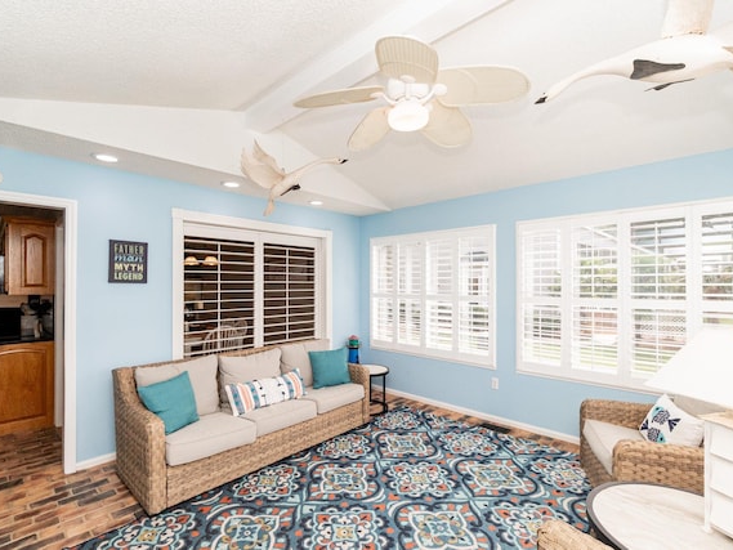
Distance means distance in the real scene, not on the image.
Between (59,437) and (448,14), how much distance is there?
4828 millimetres

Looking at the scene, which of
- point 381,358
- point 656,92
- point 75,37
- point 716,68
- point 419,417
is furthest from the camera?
point 381,358

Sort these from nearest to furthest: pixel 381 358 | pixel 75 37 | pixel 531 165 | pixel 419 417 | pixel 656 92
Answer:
pixel 75 37
pixel 656 92
pixel 531 165
pixel 419 417
pixel 381 358

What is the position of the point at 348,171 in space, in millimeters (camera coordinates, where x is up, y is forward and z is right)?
(1190, 4432, -203)

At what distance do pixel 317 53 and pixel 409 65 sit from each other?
1.27 m

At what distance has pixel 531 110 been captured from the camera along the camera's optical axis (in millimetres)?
2868

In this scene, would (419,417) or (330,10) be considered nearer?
(330,10)

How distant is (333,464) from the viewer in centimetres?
318

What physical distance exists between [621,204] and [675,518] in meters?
2.67

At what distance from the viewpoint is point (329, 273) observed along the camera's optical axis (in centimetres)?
513

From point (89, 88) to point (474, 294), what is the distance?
3796 millimetres

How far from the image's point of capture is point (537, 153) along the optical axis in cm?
337

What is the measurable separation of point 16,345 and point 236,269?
2.20 metres

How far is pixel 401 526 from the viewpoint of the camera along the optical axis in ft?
7.79

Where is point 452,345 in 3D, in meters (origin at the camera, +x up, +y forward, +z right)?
(-0.85, 4.55, 1.04)

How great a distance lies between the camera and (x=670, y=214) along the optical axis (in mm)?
3095

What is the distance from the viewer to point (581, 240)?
11.7 ft

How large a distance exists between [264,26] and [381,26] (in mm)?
614

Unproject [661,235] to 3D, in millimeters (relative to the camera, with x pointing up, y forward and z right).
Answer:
(333, 3141, 2464)

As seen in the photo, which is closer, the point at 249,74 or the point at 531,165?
the point at 249,74

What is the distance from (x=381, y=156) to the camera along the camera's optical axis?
12.9 ft

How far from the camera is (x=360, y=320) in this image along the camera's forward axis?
18.2ft
